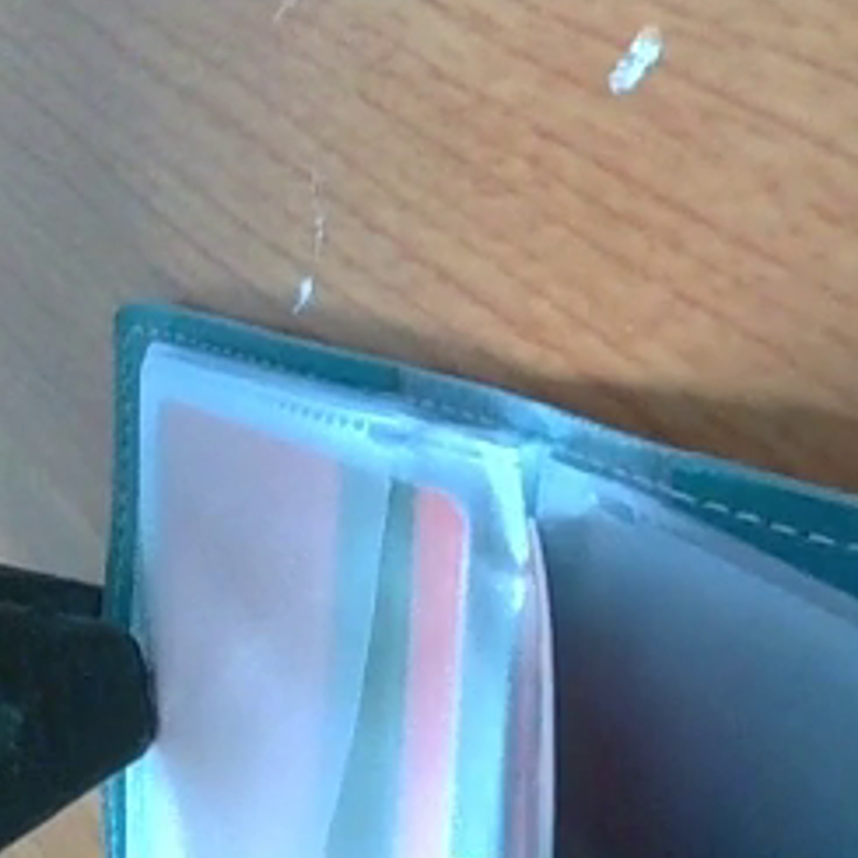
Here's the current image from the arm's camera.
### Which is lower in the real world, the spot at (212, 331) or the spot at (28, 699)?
The spot at (212, 331) is lower.

